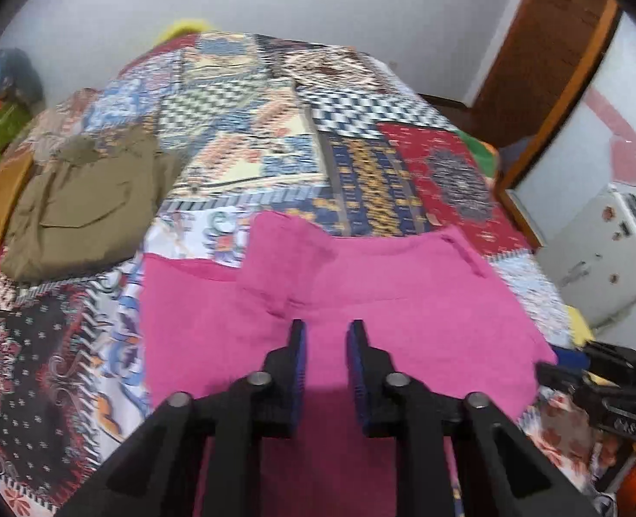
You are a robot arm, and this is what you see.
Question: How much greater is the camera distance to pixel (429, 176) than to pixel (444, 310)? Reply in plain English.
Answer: That's about 11.9 centimetres.

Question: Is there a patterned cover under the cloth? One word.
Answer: Yes

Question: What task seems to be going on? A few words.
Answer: Folding or handling clothes

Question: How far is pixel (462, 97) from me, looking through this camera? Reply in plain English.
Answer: It's roughly 173.0 centimetres from the lens.

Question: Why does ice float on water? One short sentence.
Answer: Ice is less dense than liquid water.

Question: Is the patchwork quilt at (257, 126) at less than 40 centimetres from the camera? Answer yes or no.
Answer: yes

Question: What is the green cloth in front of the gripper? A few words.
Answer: That cloth is pink, not green.

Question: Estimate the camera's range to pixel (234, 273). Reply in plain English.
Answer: That's 16.1 centimetres.

